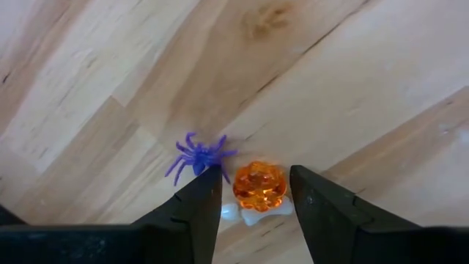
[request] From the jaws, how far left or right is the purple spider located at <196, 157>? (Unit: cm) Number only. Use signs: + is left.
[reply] 2.9
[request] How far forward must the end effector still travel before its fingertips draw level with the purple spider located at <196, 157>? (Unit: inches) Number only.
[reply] 0.2
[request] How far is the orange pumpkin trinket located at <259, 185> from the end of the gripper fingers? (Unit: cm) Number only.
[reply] 0.5
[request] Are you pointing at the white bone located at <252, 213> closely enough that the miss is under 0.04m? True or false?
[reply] true
